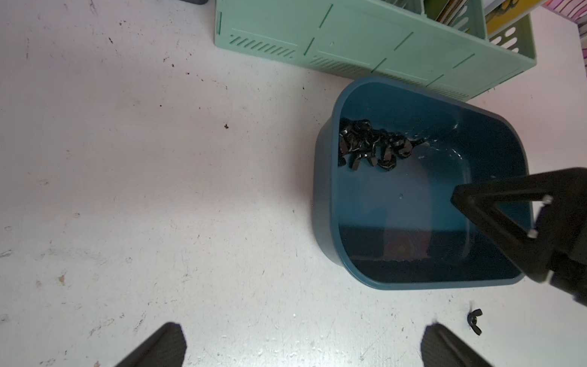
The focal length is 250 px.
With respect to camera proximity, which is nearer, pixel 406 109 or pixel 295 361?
pixel 295 361

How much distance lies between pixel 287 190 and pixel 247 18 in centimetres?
13.7

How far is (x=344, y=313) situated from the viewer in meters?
0.240

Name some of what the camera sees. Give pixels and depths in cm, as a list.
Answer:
- desk [116, 207]: 19.4 cm

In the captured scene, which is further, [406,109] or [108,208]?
[406,109]

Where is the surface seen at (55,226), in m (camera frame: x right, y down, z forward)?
(-0.166, 0.029, 0.181)

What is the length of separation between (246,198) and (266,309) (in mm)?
93

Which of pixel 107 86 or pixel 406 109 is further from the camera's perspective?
pixel 406 109

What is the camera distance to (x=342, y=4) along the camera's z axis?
19.6 centimetres

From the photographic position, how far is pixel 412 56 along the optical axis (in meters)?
0.252

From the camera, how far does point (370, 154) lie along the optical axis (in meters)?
0.265

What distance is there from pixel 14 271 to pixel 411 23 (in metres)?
0.337

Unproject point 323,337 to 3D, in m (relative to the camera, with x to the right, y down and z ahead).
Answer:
(0.028, 0.135, 0.229)

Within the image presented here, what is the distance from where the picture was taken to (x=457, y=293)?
29.1 centimetres

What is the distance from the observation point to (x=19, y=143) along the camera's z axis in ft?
0.599

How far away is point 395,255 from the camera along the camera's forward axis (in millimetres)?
267

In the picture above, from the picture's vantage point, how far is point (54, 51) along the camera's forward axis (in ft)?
0.654
